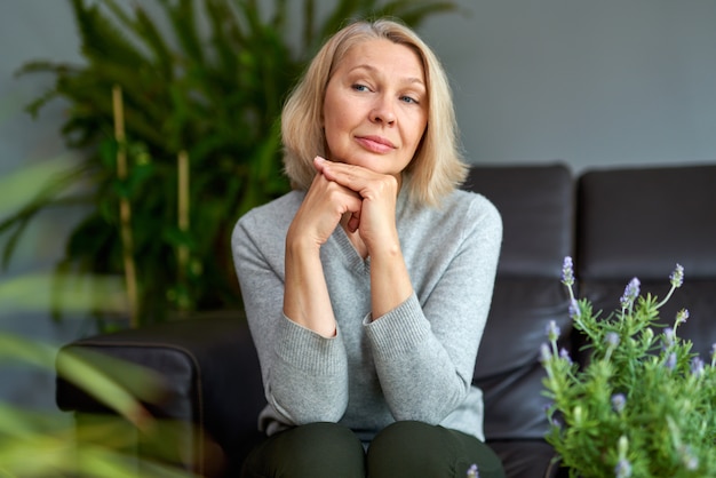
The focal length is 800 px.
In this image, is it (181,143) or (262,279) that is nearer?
(262,279)

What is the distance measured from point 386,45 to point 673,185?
2.80ft

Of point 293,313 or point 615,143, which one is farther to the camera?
point 615,143

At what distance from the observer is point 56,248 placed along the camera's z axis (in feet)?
9.14

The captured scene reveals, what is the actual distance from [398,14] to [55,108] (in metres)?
1.25

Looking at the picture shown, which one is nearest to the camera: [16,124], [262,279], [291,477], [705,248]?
[291,477]

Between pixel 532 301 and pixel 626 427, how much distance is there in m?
1.21

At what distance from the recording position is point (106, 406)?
1.48 m

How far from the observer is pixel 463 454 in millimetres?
1154

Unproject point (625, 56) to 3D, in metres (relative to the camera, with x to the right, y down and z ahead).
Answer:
(0.86, -0.59, 2.58)

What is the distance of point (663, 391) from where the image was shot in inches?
26.4

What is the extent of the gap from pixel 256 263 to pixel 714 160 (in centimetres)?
166

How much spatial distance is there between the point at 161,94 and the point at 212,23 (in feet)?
1.10

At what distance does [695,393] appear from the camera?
0.73 m

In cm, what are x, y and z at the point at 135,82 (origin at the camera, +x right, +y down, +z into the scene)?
(-75, -53, 269)

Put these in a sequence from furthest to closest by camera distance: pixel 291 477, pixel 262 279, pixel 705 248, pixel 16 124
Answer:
pixel 16 124
pixel 705 248
pixel 262 279
pixel 291 477

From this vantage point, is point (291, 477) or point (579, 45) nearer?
point (291, 477)

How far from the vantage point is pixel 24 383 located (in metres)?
2.63

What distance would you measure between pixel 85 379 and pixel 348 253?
879mm

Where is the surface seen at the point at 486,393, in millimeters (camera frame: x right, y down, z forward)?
(288, 346, 1786)

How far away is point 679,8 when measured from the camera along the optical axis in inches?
98.7

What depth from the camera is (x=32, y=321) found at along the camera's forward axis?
8.80 ft

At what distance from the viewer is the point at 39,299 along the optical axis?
58 centimetres
